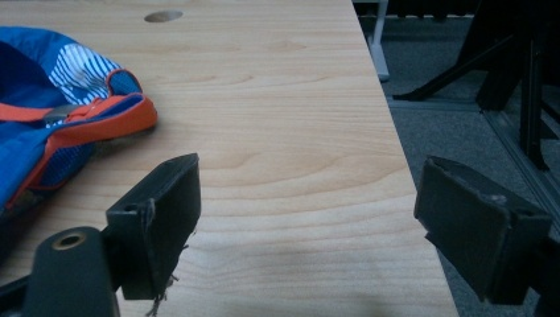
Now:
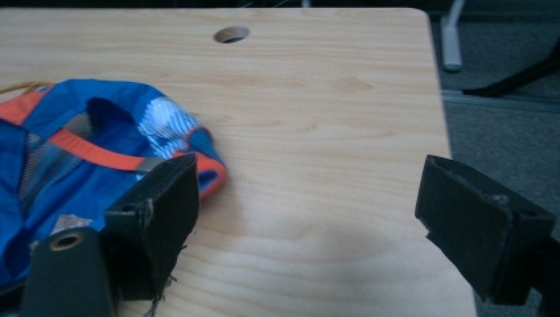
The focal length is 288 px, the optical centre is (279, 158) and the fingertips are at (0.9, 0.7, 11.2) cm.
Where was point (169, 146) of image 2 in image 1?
[88, 98]
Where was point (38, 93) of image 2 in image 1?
out of view
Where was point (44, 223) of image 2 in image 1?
out of view
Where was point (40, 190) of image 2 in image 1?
out of view
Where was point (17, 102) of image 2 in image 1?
out of view
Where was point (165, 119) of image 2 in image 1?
[82, 62]
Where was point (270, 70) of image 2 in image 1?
[204, 40]
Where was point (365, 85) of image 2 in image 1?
[299, 46]
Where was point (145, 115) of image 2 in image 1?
[58, 62]
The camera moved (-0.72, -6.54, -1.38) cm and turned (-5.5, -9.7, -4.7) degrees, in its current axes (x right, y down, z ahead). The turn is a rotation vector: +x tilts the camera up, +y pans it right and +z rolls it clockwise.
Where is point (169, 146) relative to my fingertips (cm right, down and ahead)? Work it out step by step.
Match in image 1: (88, 98)
Lens distortion: small
Without the rotation = (88, 98) rotated by (5.5, 9.7, 4.7) degrees = (154, 62)
Disparity in y = 62 − 146 = -84 px
Pixels from centre = 62 − 158 = -96 px
Depth = (focal length × move down − pixels from centre × move ahead) ÷ disparity = (288 × (-6.54) − (-96) × (-1.38)) ÷ (-84) = (-1883.52 − 132.48) ÷ (-84) = -2016 ÷ (-84) = 24.0 cm
Right of the camera = (x − centre x) × depth ÷ focal length = (169 − 279) × 24.0 ÷ 288 = -9.2 cm
Down from the camera = (y − centre y) × depth ÷ focal length = (146 − 158) × 24.0 ÷ 288 = -1.0 cm
From the fingertips = (right, down, depth) − fingertips = (-9.2, -1.0, 24.0) − (0.9, 0.7, 11.2) = (-10.1, -1.7, 12.8) cm
If I closed now, would that point be between the fingertips? no
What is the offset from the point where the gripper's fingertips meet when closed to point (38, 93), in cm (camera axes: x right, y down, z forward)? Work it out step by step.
Match in image 1: out of view, so can't triangulate
Estimated depth ≈ 22.9 cm
Right of the camera = (x − centre x) × depth ÷ focal length = (38 − 279) × 22.9 ÷ 288 = -19.2 cm
Down from the camera = (y − centre y) × depth ÷ focal length = (93 − 158) × 22.9 ÷ 288 = -5.2 cm
From the fingertips = (right, down, depth) − fingertips = (-19.2, -5.2, 22.9) − (0.9, 0.7, 11.2) = (-20.1, -5.9, 11.7) cm
If I closed now, would that point be between the fingertips? no
